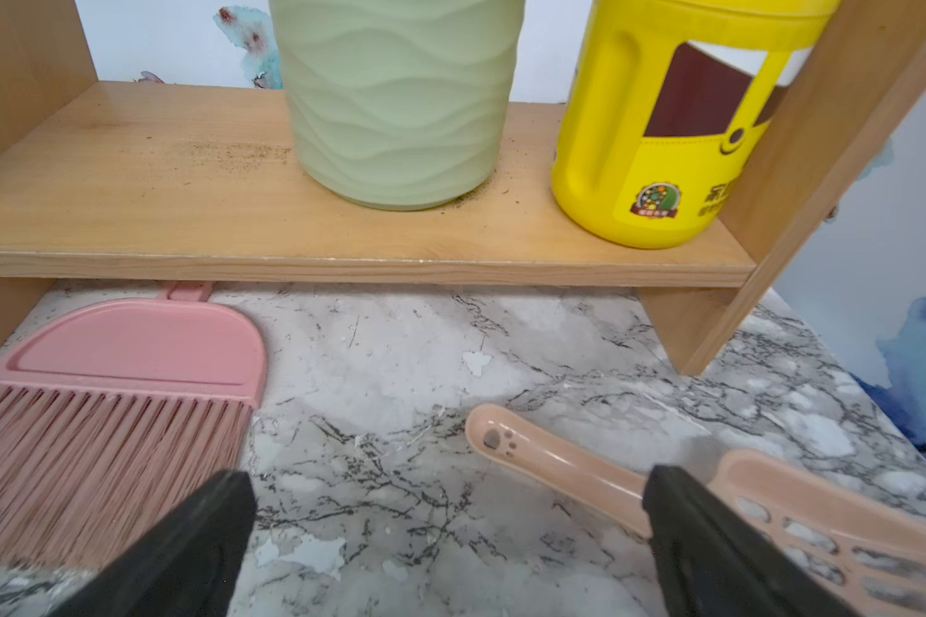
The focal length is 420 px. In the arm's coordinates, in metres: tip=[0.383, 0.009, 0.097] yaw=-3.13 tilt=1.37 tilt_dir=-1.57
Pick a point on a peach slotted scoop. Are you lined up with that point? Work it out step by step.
Peach slotted scoop: pixel (913, 577)
Going straight down, the gripper lands at: (418, 615)
Error right in the image ~ 0.188 m
Error up in the image ~ 0.014 m
Image right, in the arm's axes = (cos(yaw), sin(yaw)) = (cos(-3.13), sin(-3.13)) = (-1.000, -0.012)
Image up, in the arm's axes = (-sin(yaw), cos(yaw)) = (0.012, -1.000)
Move = error right * image right + error up * image up = 0.188 * (-1.000, -0.012) + 0.014 * (0.012, -1.000) = (-0.188, -0.016) m
Target = tip + move = (0.383, 0.009) + (-0.188, -0.016) = (0.195, -0.007) m
Distance to move = sqrt((-0.188)**2 + (-0.016)**2) = 0.189 m
Lined up (within 0.02 m)? 0.189 >= 0.02, so no
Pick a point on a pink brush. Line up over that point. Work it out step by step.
Pink brush: pixel (104, 419)
Going straight down, the gripper lands at: (418, 615)
Error right in the image ~ -0.137 m
Error up in the image ~ 0.056 m
Image right, in the arm's axes = (cos(yaw), sin(yaw)) = (cos(-3.13), sin(-3.13)) = (-1.000, -0.012)
Image up, in the arm's axes = (-sin(yaw), cos(yaw)) = (0.012, -1.000)
Move = error right * image right + error up * image up = -0.137 * (-1.000, -0.012) + 0.056 * (0.012, -1.000) = (0.138, -0.054) m
Target = tip + move = (0.383, 0.009) + (0.138, -0.054) = (0.521, -0.045) m
Distance to move = sqrt(0.138**2 + (-0.054)**2) = 0.148 m
Lined up before moving (within 0.02 m)? 0.148 >= 0.02, so no
